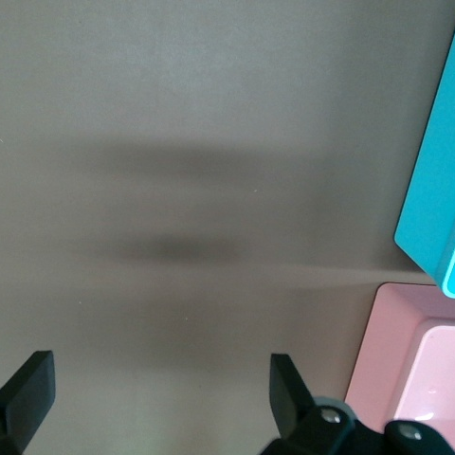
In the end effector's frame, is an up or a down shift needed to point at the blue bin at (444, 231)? up
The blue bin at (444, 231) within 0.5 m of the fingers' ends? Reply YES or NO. YES
